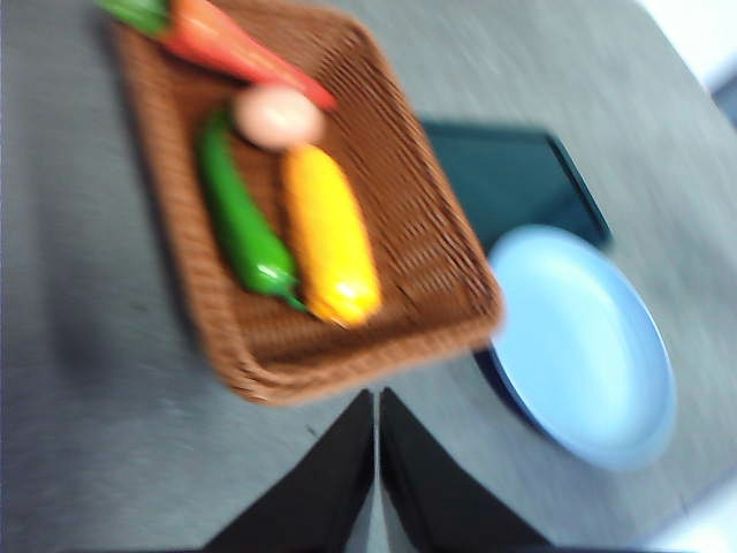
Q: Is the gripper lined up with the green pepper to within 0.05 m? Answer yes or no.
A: No.
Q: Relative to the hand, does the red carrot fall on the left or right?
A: left
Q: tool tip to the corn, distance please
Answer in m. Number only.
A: 0.204
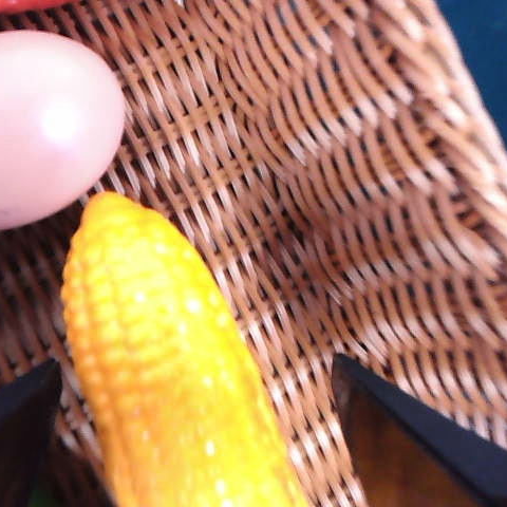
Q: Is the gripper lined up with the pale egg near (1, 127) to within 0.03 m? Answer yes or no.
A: No.
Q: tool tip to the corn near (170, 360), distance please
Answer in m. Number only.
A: 0.019
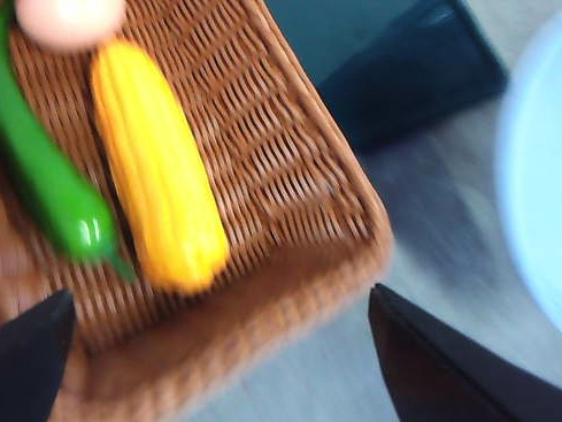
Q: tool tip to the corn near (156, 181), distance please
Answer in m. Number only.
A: 0.130
